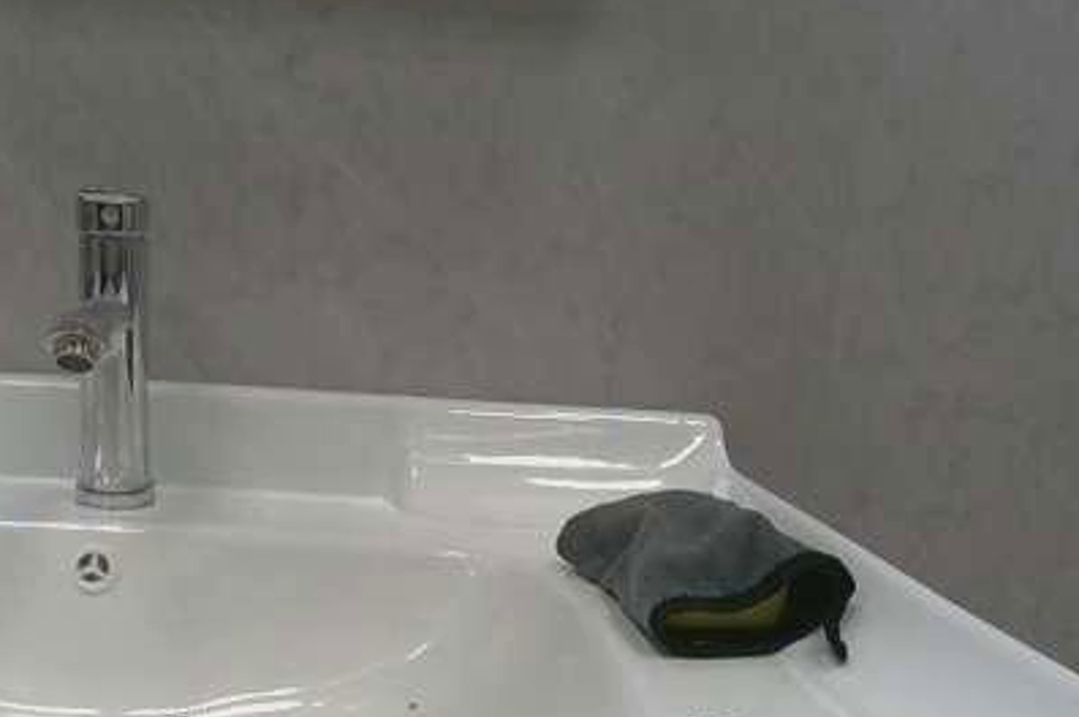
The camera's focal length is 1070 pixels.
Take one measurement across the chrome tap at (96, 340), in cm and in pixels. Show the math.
Actual span ≈ 19.2 cm
Opposite edges: (92, 191), (101, 506)
Span in the image = sqrt((101 - 92)^2 + (506 - 191)^2) = 315 px
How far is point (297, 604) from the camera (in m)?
0.634
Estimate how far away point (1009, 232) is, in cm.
73.9
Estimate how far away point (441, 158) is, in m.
0.710
